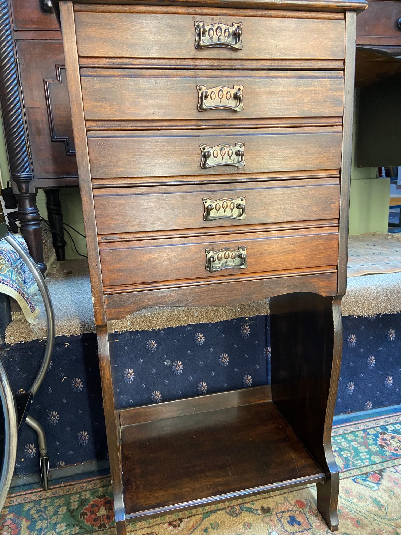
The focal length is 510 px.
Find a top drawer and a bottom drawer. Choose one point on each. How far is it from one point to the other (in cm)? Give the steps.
Top drawer: pixel (184, 34), depth ~ 87.5 cm
Bottom drawer: pixel (216, 257), depth ~ 96.3 cm
Gap in the image plane ~ 38.1 cm
Depth gap = 96.3 - 87.5 = 8.8 cm
Total distance = sqrt(gap in the image plane**2 + depth gap**2) = sqrt(38.1**2 + 8.8**2) = 39.1 cm
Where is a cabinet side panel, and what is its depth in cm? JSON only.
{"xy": [346, 148], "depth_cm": 97.7}
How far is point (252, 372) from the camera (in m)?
1.427
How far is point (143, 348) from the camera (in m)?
1.324
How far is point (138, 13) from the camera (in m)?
0.853
